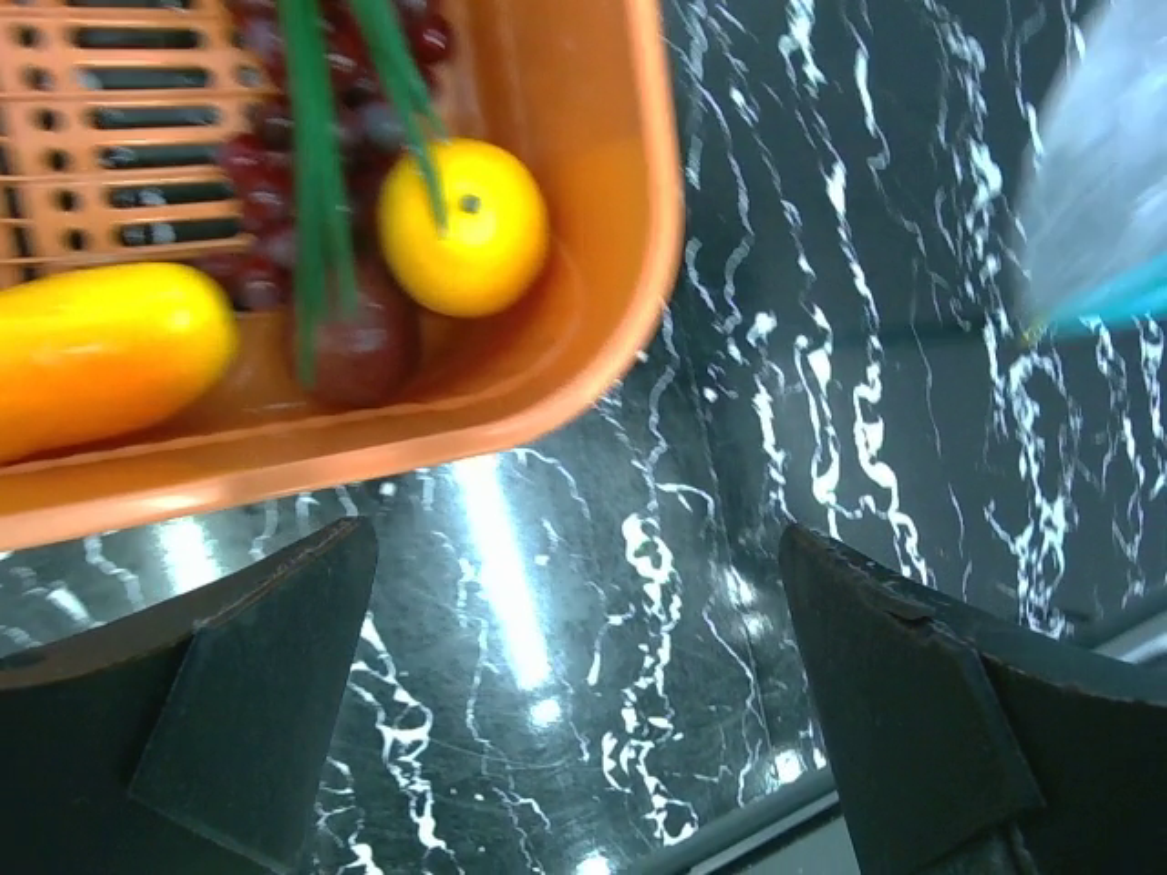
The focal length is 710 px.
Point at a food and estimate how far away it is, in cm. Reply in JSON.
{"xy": [106, 347], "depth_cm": 24.6}
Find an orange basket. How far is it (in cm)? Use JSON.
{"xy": [553, 81], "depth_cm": 26.8}
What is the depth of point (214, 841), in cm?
8.6
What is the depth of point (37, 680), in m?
0.06
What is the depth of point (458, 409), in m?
0.25
